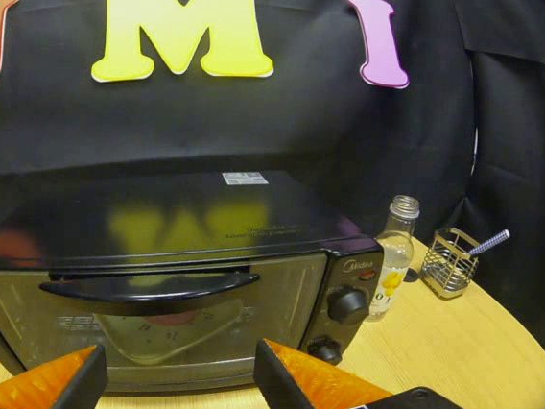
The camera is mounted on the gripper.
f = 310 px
How far is the point at (377, 274) from the point at (134, 405), in centimetres?

24.7 centimetres.

distance from camera to the point at (377, 274), in centimetres?

21.3 centimetres.

Where along the depth axis is the point at (134, 405), counting from the camera, in centimetres?

20.3 centimetres.

Distance of the point at (227, 31) from the lens, in centimetres?

46.5 centimetres.

